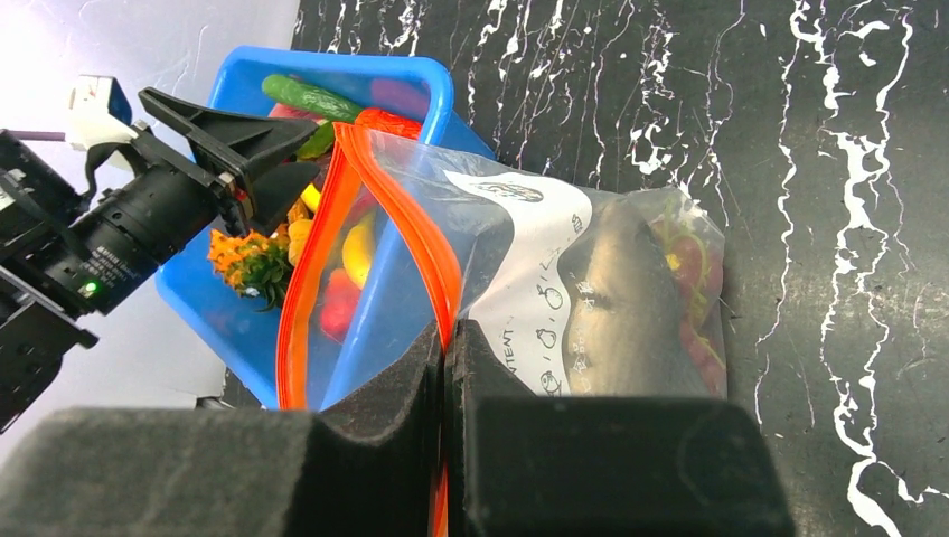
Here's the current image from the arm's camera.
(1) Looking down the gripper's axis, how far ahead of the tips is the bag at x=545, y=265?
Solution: 3.1 centimeters
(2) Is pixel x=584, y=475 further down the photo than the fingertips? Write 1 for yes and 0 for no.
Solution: 1
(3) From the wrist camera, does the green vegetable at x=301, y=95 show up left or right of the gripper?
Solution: Left
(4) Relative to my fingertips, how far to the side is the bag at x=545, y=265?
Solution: Right: 3.4 centimeters
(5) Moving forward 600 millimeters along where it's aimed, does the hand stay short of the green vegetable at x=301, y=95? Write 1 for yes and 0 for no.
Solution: 0
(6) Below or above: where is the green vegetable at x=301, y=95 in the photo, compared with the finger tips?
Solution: Above
